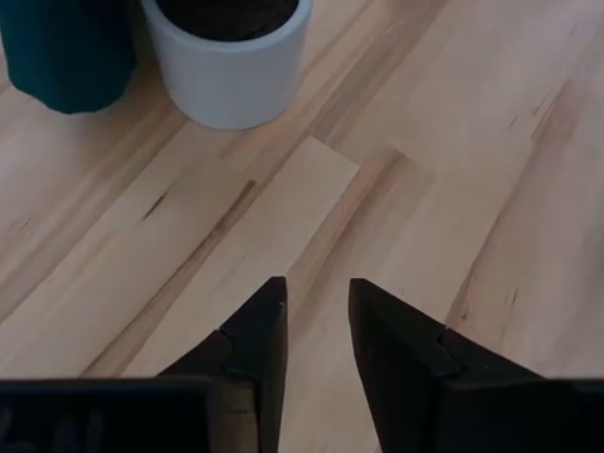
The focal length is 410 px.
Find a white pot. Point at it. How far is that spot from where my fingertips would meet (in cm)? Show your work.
Where the fingertips would meet: at (319, 302), depth ≈ 11.0 cm
White pot: at (230, 79), depth ≈ 22.7 cm
Ahead = object depth - fingertip depth = 22.7 - 11.0 = 11.7 cm
Right of the fingertips ≈ -3.9 cm
Down from the fingertips ≈ -10.3 cm
Straight-line distance = √(ahead² + right² + down²) = √(11.7² + (-3.9)² + (-10.3)²) = 16.1 cm
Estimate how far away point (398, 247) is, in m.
0.26
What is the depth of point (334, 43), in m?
0.31
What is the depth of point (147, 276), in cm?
24.0
